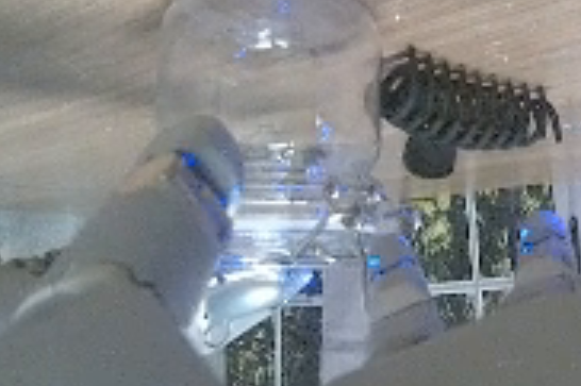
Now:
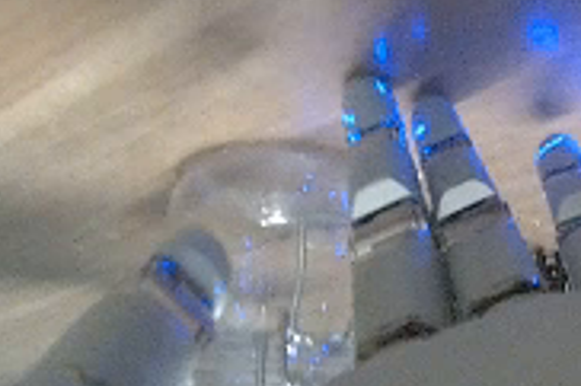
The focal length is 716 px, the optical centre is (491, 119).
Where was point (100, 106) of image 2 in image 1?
out of view
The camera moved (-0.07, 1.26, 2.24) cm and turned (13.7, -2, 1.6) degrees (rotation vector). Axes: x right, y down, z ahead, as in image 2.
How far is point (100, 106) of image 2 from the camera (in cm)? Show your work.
In image 1: out of view, so can't triangulate
Depth ≈ 20.2 cm
